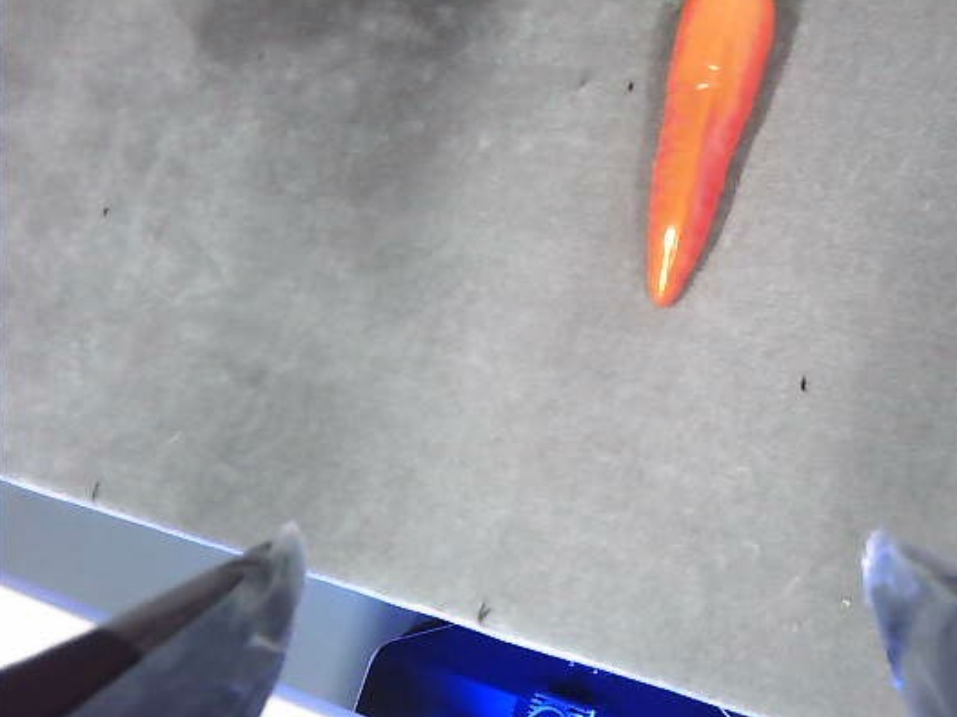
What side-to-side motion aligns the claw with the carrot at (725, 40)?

Right: 2.2 in.

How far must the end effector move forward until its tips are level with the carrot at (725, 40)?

9.9 in.

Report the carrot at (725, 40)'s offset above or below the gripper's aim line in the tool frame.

Up: 3.4 in.

